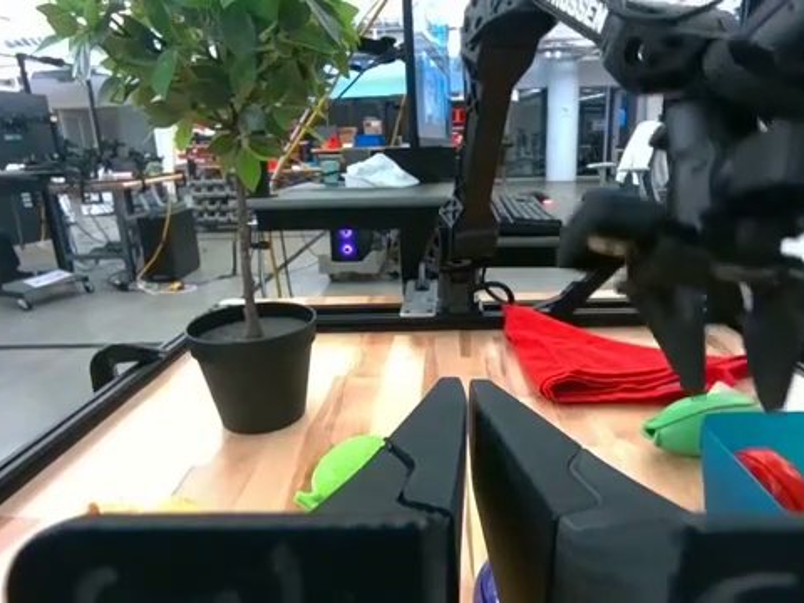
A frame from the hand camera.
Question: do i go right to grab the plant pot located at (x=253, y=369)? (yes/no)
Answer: No.

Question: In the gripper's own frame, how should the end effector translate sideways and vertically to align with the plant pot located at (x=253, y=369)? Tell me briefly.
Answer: Go 0.158 m left and 0.164 m down.

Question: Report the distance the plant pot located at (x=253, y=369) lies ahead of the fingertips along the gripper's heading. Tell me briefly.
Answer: Looks like 0.341 m.

